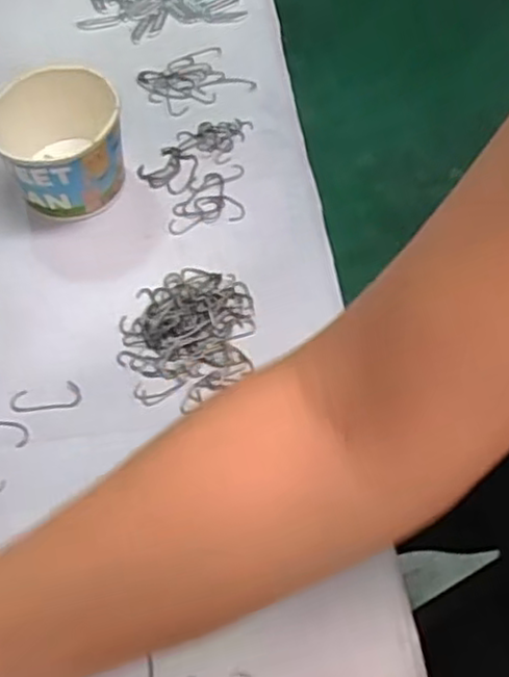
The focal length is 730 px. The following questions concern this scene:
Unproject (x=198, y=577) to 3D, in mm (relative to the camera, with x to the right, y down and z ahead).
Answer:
(-22, 90, 281)

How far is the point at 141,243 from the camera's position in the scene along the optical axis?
1.708 ft

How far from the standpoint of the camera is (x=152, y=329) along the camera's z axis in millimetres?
484

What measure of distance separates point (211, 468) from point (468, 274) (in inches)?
4.71

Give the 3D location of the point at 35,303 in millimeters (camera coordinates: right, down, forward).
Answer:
(-151, -25, 497)

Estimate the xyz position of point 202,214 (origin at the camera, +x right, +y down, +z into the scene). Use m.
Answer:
(-0.039, -0.092, 0.536)

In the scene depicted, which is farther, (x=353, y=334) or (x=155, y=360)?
(x=155, y=360)

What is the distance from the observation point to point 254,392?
28.8cm

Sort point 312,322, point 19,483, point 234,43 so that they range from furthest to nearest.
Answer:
point 234,43
point 312,322
point 19,483

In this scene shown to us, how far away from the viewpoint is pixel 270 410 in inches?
11.02

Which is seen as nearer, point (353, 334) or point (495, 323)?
point (495, 323)

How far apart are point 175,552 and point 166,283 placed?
0.847 feet

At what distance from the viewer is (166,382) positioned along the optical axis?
1.543ft

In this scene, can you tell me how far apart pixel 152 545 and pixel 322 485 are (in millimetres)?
68

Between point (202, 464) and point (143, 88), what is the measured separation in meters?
0.413

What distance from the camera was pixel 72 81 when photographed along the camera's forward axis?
51.7 centimetres

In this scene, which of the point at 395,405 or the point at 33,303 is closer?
the point at 395,405

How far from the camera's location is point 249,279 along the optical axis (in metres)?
0.505

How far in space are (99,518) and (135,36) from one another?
494 mm

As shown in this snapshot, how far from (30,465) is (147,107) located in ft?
1.005

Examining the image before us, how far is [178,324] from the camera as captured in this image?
0.484 metres

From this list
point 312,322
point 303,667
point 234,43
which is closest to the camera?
point 303,667

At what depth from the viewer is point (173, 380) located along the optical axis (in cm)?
47.1
